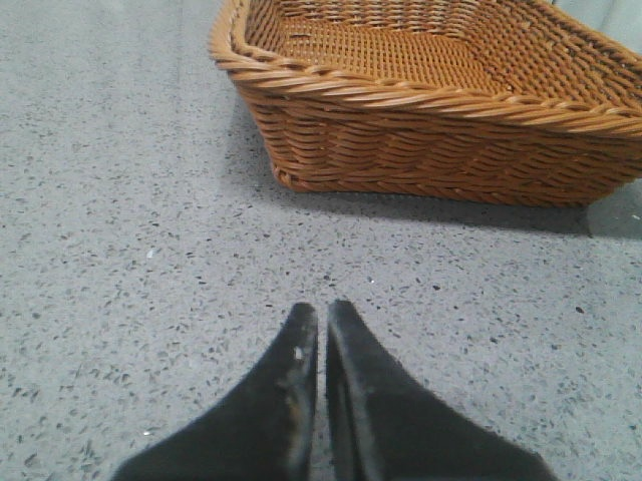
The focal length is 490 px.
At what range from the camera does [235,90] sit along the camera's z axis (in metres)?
0.335

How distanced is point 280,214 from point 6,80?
7.86 inches

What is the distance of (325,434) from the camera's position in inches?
5.70

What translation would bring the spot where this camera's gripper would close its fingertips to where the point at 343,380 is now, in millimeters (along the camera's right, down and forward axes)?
(4, -7, -35)

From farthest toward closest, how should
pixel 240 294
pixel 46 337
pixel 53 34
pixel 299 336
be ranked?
pixel 53 34 > pixel 240 294 > pixel 46 337 > pixel 299 336

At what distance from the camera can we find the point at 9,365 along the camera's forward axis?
0.483 feet

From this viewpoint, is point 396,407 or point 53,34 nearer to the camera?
point 396,407

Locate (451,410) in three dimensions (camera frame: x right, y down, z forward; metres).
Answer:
(0.018, 0.026, 0.069)

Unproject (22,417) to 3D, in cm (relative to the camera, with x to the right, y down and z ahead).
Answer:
(-8.1, 5.3, 13.5)

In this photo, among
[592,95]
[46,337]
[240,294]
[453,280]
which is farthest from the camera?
[592,95]

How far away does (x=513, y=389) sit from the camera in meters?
0.168

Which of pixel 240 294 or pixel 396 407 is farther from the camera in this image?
pixel 240 294

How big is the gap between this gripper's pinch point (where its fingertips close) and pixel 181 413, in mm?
53

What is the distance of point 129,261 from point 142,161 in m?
0.074

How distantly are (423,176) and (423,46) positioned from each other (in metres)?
0.252

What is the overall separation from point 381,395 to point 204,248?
141 mm

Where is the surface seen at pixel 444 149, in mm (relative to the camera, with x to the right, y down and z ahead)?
(53, -30, 213)

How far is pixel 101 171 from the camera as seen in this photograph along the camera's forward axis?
23.4cm

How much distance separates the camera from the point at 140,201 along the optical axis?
22.0cm

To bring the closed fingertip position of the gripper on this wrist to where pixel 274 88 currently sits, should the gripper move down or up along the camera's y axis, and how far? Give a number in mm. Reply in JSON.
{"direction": "up", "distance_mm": 81}

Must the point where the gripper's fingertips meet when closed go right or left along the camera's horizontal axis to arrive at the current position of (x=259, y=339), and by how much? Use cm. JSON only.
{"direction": "left", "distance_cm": 2.1}

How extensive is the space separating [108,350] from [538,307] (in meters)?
0.162

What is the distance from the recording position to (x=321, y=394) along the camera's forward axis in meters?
0.108

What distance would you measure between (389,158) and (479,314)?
0.076 meters

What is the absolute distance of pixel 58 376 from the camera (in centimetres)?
14.7

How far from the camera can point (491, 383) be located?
6.62 inches

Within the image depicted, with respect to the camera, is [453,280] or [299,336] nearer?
[299,336]
